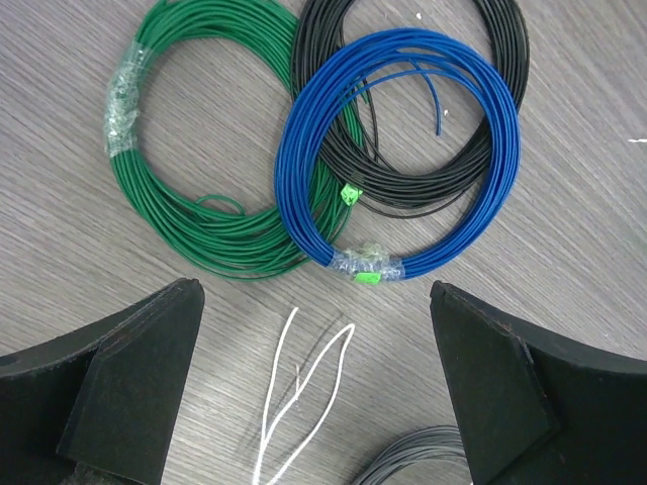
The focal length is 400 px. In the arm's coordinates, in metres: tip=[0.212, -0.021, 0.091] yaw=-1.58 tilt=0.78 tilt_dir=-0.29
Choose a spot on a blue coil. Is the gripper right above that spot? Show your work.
Blue coil: at (336, 85)
Spot straight below the gripper: (281, 260)
Offset right in the picture ≈ 0.026 m
Offset up in the picture ≈ 0.091 m
Picture right, in the arm's axes = (cos(yaw), sin(yaw)) = (cos(-1.58), sin(-1.58)) = (-0.009, -1.000)
Picture up, in the arm's axes = (-sin(yaw), cos(yaw)) = (1.000, -0.009)
Move = offset right * picture right + offset up * picture up = 0.026 * (-0.009, -1.000) + 0.091 * (1.000, -0.009) = (0.091, -0.027) m
Target = tip + move = (0.212, -0.021) + (0.091, -0.027) = (0.303, -0.048) m
Distance to move = sqrt(0.091^2 + (-0.027)^2) = 0.095 m
Lined up (within 0.02 m)? 0.095 >= 0.02, so no
